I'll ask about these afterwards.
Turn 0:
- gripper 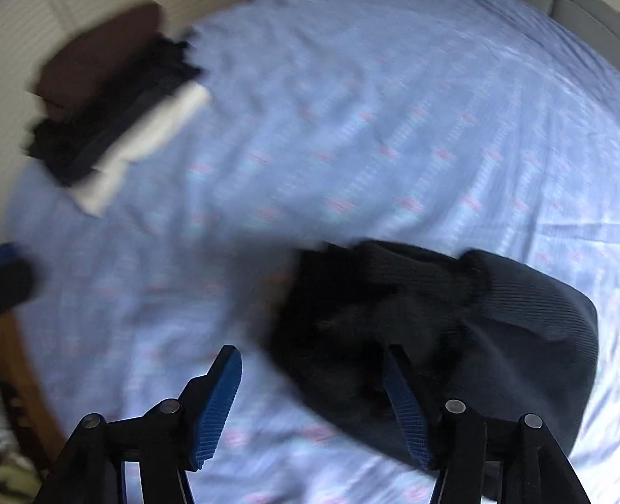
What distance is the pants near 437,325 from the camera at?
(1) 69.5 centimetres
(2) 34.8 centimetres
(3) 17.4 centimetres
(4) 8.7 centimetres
3
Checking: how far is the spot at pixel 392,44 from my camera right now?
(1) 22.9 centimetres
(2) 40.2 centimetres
2
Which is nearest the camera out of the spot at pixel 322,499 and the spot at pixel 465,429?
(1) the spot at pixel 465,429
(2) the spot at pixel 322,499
1
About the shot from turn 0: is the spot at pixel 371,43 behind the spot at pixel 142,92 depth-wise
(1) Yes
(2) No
1
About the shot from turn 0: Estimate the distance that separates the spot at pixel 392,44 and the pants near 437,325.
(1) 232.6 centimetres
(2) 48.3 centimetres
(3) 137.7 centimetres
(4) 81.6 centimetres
2
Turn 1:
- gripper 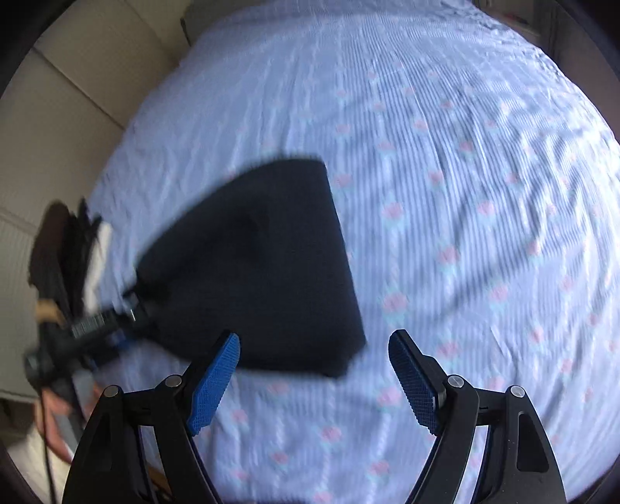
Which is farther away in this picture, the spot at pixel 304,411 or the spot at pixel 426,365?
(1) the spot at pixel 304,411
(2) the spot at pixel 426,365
1
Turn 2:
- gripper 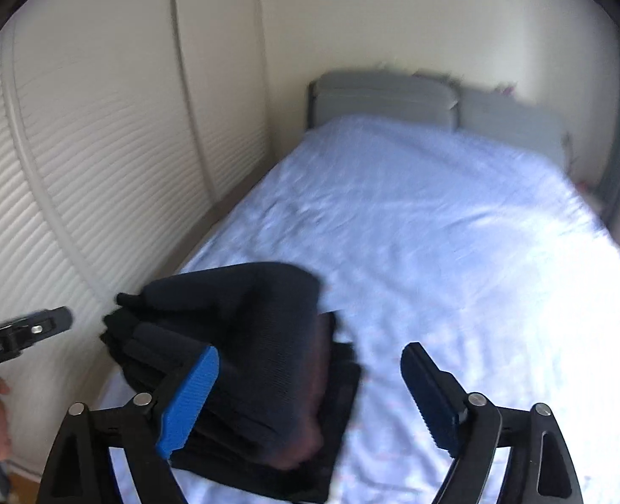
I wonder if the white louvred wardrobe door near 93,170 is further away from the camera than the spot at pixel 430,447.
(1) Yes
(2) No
1
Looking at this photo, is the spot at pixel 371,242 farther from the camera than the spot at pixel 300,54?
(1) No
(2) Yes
1
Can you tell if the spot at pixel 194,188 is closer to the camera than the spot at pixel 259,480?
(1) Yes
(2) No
2
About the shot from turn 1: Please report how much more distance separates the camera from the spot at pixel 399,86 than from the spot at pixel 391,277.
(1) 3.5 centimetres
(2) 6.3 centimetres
2
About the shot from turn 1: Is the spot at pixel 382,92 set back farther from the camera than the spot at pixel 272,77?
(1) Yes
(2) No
2
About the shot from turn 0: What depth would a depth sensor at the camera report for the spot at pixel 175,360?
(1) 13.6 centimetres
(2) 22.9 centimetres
2
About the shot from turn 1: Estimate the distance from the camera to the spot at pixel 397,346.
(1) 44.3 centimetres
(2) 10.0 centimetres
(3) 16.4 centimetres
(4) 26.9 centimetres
2
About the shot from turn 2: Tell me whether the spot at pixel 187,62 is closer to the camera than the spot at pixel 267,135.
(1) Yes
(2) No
1
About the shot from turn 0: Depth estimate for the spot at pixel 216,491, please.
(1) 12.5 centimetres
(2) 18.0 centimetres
2
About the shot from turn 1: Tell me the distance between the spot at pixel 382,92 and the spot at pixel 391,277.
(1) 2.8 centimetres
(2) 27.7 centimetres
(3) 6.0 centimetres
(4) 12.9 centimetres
2
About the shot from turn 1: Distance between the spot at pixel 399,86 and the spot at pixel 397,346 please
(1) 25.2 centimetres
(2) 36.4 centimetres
2
